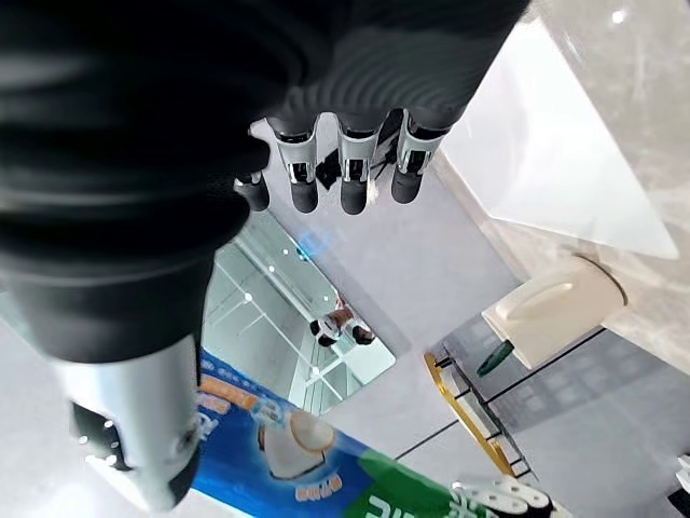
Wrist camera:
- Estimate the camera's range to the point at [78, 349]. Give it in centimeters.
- 6.1 centimeters.
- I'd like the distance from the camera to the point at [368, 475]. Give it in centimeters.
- 15.7 centimeters.
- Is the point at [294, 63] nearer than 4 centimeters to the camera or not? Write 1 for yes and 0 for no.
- 0
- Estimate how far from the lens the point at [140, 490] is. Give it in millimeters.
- 84 millimeters.
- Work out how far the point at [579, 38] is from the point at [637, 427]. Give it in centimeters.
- 90.6 centimeters.
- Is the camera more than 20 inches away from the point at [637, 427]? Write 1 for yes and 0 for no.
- 1
